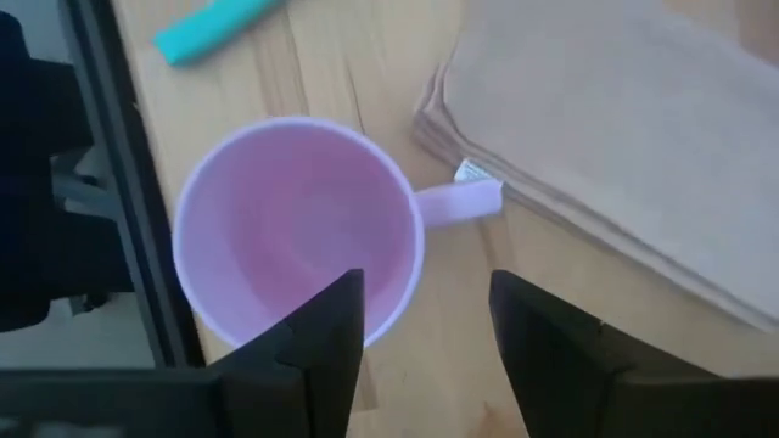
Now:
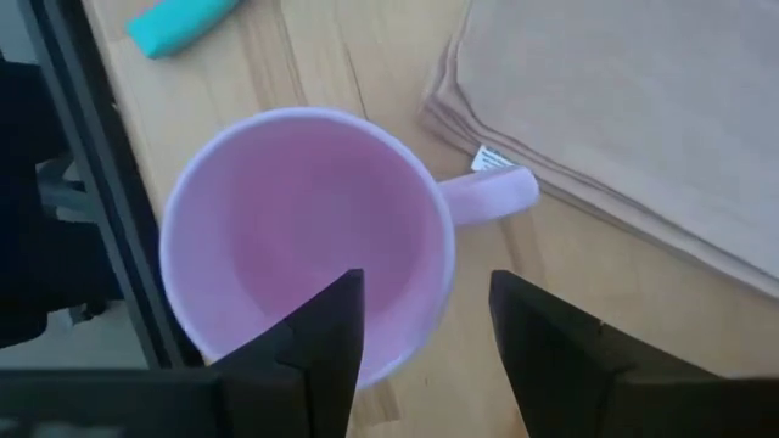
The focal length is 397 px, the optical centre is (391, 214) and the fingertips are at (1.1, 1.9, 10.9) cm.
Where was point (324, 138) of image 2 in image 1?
[319, 144]
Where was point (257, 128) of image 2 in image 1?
[260, 134]
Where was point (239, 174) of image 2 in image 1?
[245, 173]
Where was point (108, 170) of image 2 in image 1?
[128, 170]
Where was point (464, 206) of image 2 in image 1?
[435, 213]
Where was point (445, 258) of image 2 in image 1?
[414, 261]
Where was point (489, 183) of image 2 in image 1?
[460, 191]
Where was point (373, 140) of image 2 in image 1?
[360, 150]
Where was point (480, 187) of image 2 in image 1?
[451, 196]
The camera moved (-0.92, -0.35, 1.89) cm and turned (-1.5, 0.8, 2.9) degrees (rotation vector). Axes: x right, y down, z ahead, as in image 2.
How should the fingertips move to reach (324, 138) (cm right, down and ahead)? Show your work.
In image 1: (319, 144)
Lens distortion: small
With the camera's turn undone = (319, 144) rotated by (1.5, -0.8, -2.9) degrees = (309, 137)
Shift in x = 309 - 324 = -15 px
Pixels from centre = 309 - 391 = -82 px
Depth = (focal length * move right - pixels from centre * move ahead) / shift = (397 * (-0.92) - (-82) * 1.89) / (-15) = (-365.24 - (-154.98)) / (-15) = -210.26 / (-15) = 14.0 cm
Right of the camera = (x - centre x) * depth / focal length = (324 - 391) * 14.0 / 397 = -2.4 cm
Down from the camera = (y - centre y) * depth / focal length = (138 - 214) * 14.0 / 397 = -2.7 cm
Offset = (right, down, depth) - fingertips = (-2.4, -2.7, 14.0) - (1.1, 1.9, 10.9) = (-3.5, -4.6, 3.1) cm
Between the fingers? no
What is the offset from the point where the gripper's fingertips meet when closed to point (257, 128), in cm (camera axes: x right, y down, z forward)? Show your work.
In image 1: (260, 134)
Lens distortion: small
With the camera's turn undone = (260, 134) rotated by (1.5, -0.8, -2.9) degrees = (249, 130)
Shift in x = 249 - 257 = -8 px, too small to triangulate
Depth ≈ 11.4 cm
Right of the camera = (x - centre x) * depth / focal length = (257 - 391) * 11.4 / 397 = -3.8 cm
Down from the camera = (y - centre y) * depth / focal length = (128 - 214) * 11.4 / 397 = -2.5 cm
Offset = (right, down, depth) - fingertips = (-3.8, -2.5, 11.4) - (1.1, 1.9, 10.9) = (-4.9, -4.4, 0.5) cm
Between the fingers? no
